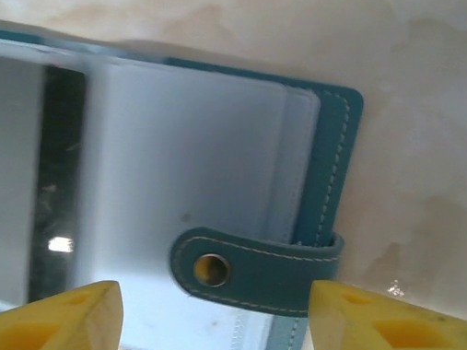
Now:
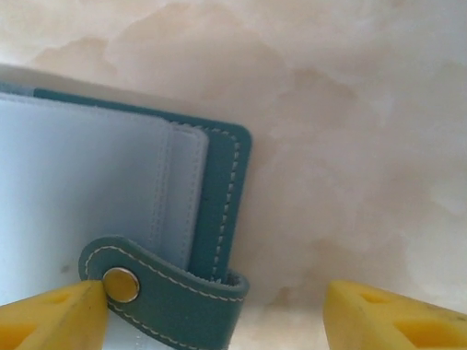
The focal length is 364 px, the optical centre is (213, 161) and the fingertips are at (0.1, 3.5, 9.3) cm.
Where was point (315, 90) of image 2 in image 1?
[432, 39]
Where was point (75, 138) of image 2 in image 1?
[199, 99]
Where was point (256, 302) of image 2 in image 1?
[363, 258]
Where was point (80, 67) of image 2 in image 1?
[202, 36]
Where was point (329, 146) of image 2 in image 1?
[447, 97]
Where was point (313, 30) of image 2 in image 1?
out of view
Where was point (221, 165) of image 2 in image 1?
[332, 121]
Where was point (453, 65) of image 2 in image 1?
out of view
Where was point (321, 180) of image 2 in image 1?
[436, 132]
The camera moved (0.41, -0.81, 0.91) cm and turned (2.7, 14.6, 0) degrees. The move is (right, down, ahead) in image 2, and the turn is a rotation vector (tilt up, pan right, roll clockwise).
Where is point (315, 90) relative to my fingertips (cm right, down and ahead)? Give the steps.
Match in image 1: (432, 39)
Lens distortion: small, but there's too little parallax to triangulate reliably
Depth by eye ≈ 10.1 cm
Right of the camera = (x − centre x) × depth / focal length = (315 − 213) × 10.1 / 364 = 2.8 cm
Down from the camera = (y − centre y) × depth / focal length = (90 − 161) × 10.1 / 364 = -2.0 cm
From the fingertips = (right, down, depth) − fingertips = (2.8, -2.0, 10.1) − (0.1, 3.5, 9.3) = (2.7, -5.5, 0.8) cm
Would the fingertips close on that exact spot? no
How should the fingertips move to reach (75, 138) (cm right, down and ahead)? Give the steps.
Match in image 1: (199, 99)
Lens distortion: small
With the camera's turn undone = (199, 99) rotated by (-2.7, -14.6, 0) degrees = (104, 114)
Shift in x = 104 − 75 = 29 px
Pixels from centre = 104 − 213 = -109 px
Depth = (focal length × move right − pixels from centre × move ahead) / shift = (364 × 0.41 − (-109) × 0.91) / 29 = (149.24 − (-99.19)) / 29 = 248.43 / 29 = 8.6 cm
Right of the camera = (x − centre x) × depth / focal length = (75 − 213) × 8.6 / 364 = -3.3 cm
Down from the camera = (y − centre y) × depth / focal length = (138 − 161) × 8.6 / 364 = -0.5 cm
From the fingertips = (right, down, depth) − fingertips = (-3.3, -0.5, 8.6) − (0.1, 3.5, 9.3) = (-3.4, -4.0, -0.7) cm
Would the fingertips close on that exact spot? no
